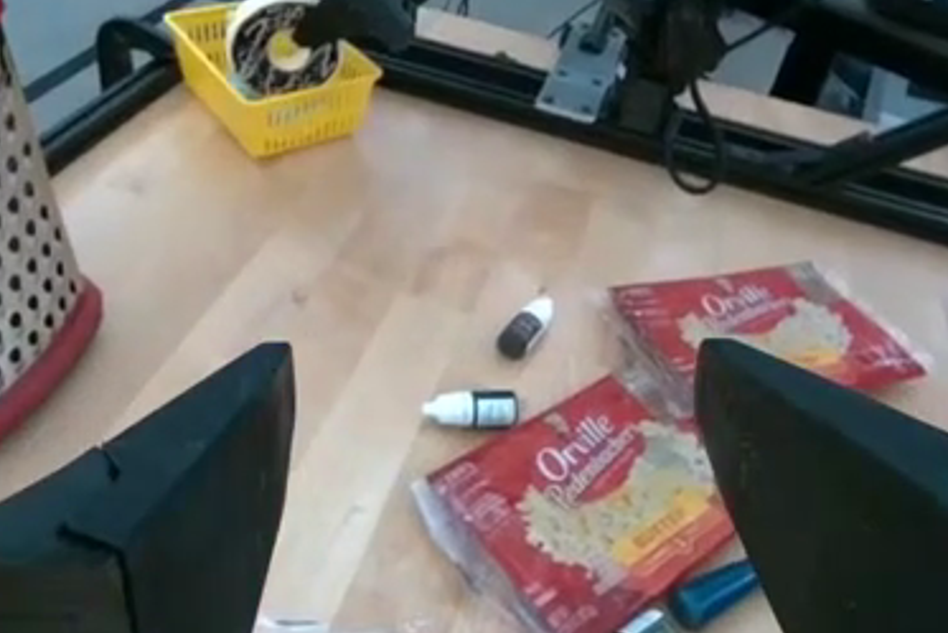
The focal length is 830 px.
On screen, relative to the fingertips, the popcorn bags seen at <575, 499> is lower.
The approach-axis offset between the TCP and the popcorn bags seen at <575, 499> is 221 mm.
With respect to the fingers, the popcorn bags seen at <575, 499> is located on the right.
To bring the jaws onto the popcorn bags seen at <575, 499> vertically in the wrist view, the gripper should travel 196 mm down.
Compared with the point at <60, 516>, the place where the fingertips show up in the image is higher.
